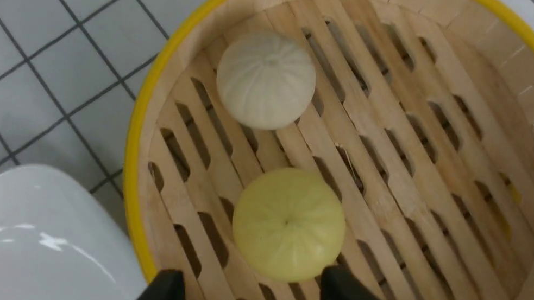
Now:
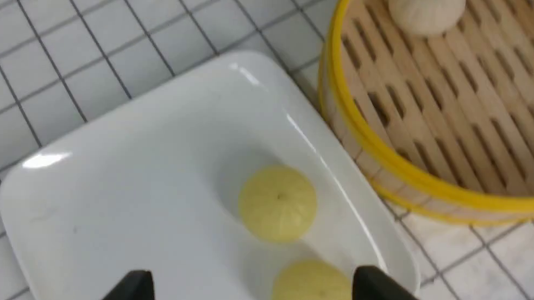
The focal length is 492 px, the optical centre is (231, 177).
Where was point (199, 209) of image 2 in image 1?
out of view
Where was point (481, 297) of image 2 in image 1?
out of view
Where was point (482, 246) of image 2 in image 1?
out of view
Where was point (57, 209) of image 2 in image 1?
out of view
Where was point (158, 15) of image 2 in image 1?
out of view
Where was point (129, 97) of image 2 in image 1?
out of view
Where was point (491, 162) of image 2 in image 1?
hidden
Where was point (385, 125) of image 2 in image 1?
[227, 260]
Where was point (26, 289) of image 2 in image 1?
out of view
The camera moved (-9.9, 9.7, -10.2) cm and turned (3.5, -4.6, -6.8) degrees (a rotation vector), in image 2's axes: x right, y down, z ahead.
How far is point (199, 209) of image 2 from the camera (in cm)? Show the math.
In image 1: out of view, so can't triangulate
Estimated depth: about 37.2 cm
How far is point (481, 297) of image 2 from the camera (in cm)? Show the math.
In image 1: out of view, so can't triangulate
Estimated depth: about 34.5 cm
